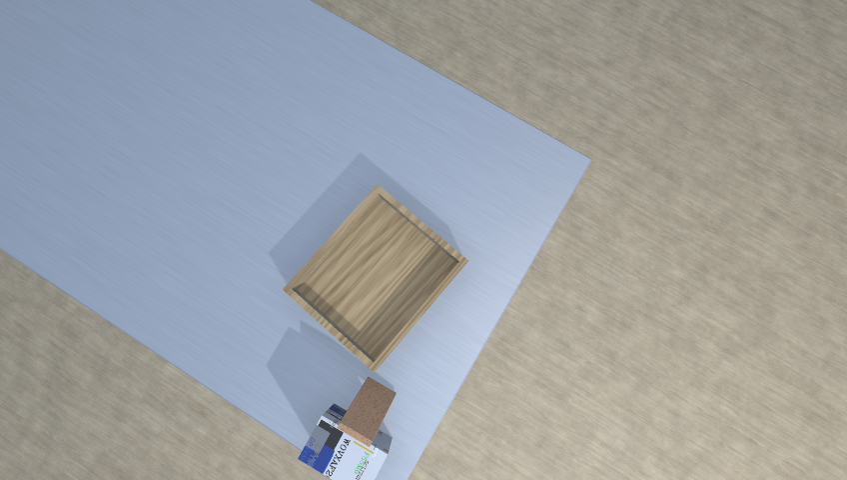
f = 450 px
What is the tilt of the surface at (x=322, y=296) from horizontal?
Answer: roughly 0 deg
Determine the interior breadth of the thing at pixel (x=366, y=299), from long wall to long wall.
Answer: roughly 137 mm
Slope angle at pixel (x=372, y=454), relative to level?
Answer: roughly 0 deg
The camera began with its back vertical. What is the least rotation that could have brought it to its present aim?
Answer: roughly 81 deg
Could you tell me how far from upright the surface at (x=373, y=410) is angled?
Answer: roughly 32 deg
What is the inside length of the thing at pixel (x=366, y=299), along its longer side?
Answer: roughly 162 mm
